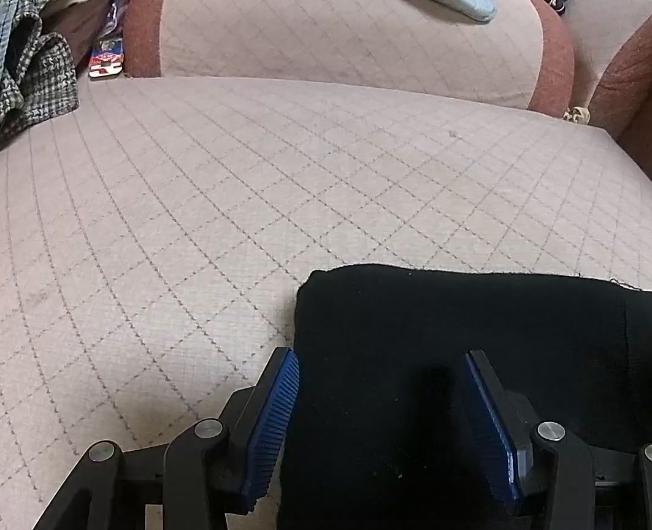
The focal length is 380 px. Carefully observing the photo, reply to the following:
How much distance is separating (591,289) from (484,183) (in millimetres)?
204

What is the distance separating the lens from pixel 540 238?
0.285 m

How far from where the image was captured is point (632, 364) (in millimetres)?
129

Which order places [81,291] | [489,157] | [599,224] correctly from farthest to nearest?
[489,157]
[599,224]
[81,291]

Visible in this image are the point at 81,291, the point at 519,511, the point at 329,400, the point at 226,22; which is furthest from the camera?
the point at 226,22

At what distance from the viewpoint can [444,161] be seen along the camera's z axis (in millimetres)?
355

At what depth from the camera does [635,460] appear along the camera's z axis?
55mm

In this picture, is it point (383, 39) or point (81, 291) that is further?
point (383, 39)

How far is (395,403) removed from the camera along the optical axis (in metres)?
0.127

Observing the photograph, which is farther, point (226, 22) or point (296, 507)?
point (226, 22)

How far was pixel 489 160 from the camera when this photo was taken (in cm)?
36.7

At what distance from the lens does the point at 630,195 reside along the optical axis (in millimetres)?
369

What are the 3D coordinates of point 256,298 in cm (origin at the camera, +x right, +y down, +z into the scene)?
(-4.2, 2.0, 22.2)

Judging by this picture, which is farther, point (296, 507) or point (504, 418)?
point (296, 507)

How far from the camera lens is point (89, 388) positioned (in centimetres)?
16.5

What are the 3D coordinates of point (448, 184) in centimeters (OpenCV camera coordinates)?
(11.0, -7.4, 32.6)

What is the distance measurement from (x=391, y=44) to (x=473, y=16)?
0.138m

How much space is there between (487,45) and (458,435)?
0.582 metres

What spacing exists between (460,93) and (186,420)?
0.581m

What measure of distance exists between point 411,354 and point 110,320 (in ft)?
0.568

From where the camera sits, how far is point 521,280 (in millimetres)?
158

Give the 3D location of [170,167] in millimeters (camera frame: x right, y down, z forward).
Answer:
(-142, -86, 310)

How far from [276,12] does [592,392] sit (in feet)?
1.911
